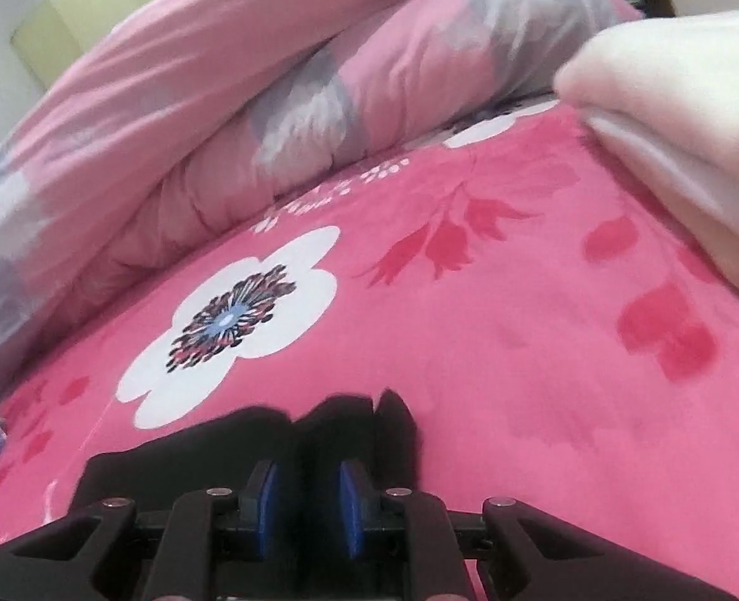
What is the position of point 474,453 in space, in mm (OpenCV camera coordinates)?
(46, 64, 193)

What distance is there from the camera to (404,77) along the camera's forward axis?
0.53 metres

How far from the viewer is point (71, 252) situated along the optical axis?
0.54 metres

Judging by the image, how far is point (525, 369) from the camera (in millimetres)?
223

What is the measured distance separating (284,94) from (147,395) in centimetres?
39.6

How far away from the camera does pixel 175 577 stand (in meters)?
0.06

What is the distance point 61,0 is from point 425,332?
2.43 m

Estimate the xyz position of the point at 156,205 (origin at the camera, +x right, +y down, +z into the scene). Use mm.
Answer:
(-281, -134, 584)

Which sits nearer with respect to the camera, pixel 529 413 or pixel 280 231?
pixel 529 413

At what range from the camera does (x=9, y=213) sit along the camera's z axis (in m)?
0.48

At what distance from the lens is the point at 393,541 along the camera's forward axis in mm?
82

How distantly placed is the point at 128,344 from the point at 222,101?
314mm

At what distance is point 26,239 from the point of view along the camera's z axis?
497mm

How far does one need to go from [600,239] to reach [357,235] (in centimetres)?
22.4

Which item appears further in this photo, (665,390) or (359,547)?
(665,390)

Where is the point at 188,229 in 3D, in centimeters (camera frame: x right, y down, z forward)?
(-24.1, -10.0, 60.5)

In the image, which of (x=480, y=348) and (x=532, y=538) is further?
(x=480, y=348)

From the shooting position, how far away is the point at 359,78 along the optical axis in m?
0.53

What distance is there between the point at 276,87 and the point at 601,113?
0.40 m

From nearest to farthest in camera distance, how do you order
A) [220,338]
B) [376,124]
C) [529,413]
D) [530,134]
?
[529,413] → [220,338] → [530,134] → [376,124]

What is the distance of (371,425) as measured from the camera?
188mm

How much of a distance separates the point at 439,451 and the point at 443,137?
458 millimetres

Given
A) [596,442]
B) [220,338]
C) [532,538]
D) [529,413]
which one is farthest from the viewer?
[220,338]
